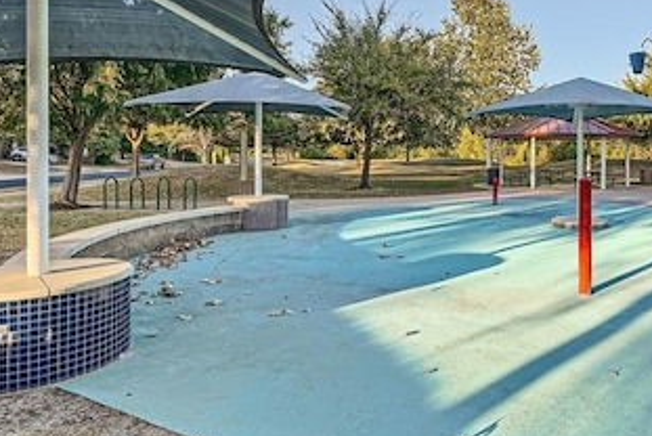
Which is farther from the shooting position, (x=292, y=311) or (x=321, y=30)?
(x=321, y=30)

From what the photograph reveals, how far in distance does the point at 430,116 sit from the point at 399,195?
3.09 m

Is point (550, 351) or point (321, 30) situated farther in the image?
point (321, 30)

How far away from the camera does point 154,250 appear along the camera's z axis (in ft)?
29.7

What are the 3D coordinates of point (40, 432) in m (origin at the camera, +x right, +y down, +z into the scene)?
(-1.36, 1.05, 3.50)

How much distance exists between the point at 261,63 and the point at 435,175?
2136cm

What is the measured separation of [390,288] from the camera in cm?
650

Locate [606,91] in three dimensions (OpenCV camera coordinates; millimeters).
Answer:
(5062, -2282, 9718)

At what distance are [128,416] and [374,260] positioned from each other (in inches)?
189

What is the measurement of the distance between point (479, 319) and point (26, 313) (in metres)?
3.28

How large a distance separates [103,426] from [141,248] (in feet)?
17.5

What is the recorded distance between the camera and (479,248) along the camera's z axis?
8824mm

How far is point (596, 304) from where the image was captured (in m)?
5.41

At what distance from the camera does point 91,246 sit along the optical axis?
23.4 feet

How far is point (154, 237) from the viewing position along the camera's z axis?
9.04 m

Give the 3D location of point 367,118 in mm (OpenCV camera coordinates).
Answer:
(1475, -3302, 19280)

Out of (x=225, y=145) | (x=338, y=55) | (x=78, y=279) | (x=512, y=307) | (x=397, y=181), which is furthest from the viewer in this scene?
(x=225, y=145)

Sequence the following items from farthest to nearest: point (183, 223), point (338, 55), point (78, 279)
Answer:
point (338, 55) > point (183, 223) > point (78, 279)

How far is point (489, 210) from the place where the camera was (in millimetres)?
13824

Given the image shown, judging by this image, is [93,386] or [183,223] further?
[183,223]

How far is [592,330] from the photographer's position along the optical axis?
4692 millimetres

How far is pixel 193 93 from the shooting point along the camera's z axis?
11191 millimetres

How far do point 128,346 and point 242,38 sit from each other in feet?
8.29
